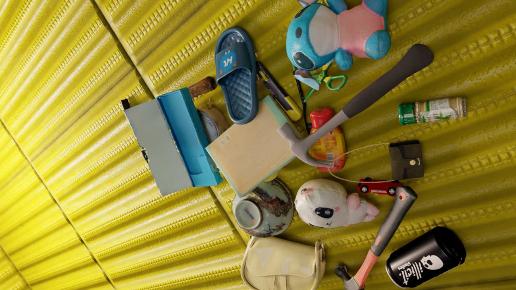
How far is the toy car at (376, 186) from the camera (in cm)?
76.8
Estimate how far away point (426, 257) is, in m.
0.720
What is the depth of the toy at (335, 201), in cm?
80.9
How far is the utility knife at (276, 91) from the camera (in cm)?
80.9
